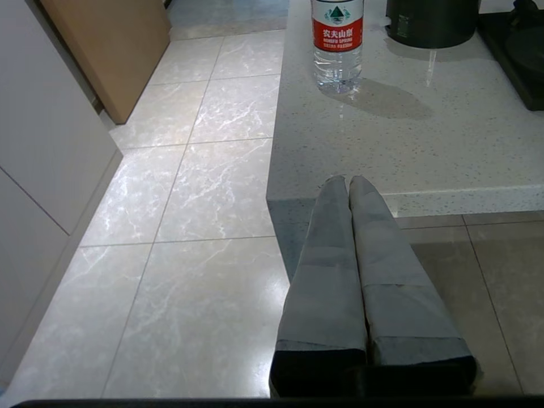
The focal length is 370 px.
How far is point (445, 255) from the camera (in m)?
1.292
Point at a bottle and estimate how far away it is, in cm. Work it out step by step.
Position in the image: (339, 34)
Opposite edges: (314, 46), (361, 46)
Size in pixels = 361 - 314 = 47 px
True size ≈ 5.8 cm
Distance from the camera = focal length * true size / size in pixels = 370 * 5.8 / 47 = 45.7 cm
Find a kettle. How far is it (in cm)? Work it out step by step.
Position in the image: (432, 23)
Opposite edges: (390, 24), (476, 24)
Size in pixels = 476 - 390 = 86 px
True size ≈ 12.8 cm
Distance from the camera = focal length * true size / size in pixels = 370 * 12.8 / 86 = 55.1 cm
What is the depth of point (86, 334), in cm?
121.6
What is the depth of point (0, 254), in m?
1.120
